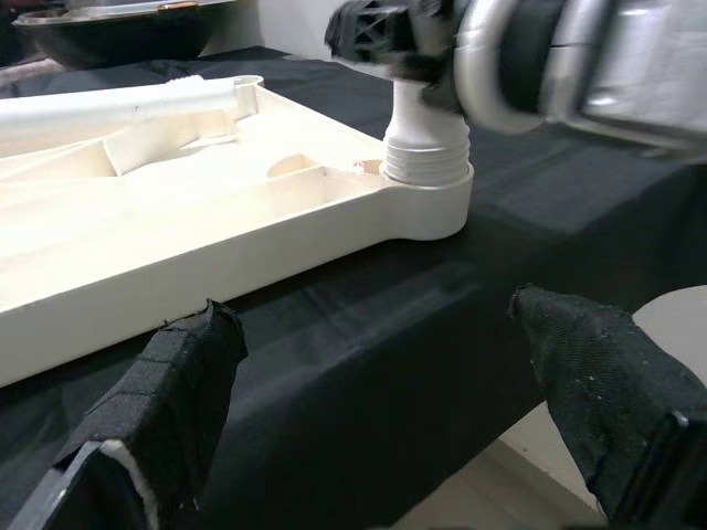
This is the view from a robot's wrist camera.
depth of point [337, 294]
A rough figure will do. The z-distance from the camera to point [337, 294] is 23 cm.
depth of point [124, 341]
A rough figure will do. The z-distance from the camera to point [124, 341] is 20 cm.
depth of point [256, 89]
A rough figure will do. The z-distance from the camera to point [256, 89] is 40 cm.
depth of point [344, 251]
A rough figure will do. The z-distance from the camera to point [344, 251] is 25 cm.
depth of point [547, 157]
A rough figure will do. The z-distance from the camera to point [547, 157] is 34 cm.
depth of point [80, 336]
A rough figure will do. The z-distance from the camera to point [80, 336] is 19 cm.
